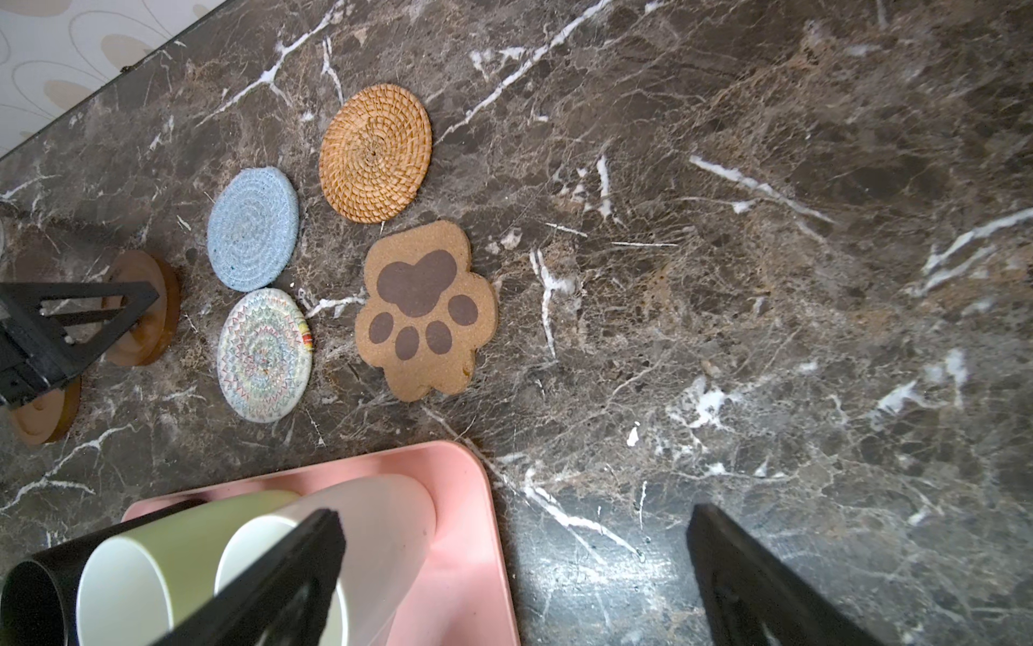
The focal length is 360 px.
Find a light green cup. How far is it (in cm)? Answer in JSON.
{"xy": [141, 597], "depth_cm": 22.9}
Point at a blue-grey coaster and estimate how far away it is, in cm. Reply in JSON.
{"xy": [253, 223], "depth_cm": 32.5}
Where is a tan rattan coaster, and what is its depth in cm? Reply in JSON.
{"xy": [374, 155], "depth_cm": 29.2}
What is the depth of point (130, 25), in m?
0.402
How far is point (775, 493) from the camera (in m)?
0.203
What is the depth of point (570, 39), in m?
0.255
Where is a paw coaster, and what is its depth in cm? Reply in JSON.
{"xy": [428, 315], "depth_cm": 26.8}
